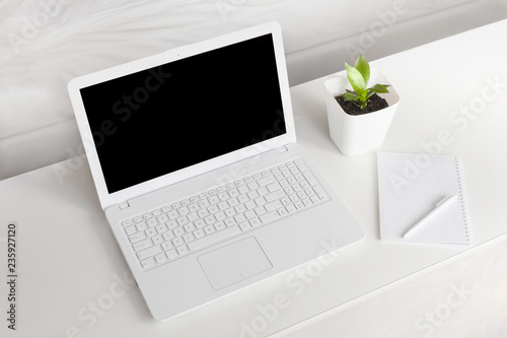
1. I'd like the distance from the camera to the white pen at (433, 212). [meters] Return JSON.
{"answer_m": 1.52}
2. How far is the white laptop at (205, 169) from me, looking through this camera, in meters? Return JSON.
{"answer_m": 1.58}
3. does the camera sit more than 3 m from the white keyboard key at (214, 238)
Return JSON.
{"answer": false}
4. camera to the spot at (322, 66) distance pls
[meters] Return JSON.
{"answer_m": 1.89}
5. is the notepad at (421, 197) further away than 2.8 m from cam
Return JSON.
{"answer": false}
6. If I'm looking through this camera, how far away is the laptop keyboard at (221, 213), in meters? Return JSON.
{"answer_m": 1.53}
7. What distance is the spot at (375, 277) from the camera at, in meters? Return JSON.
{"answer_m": 1.45}
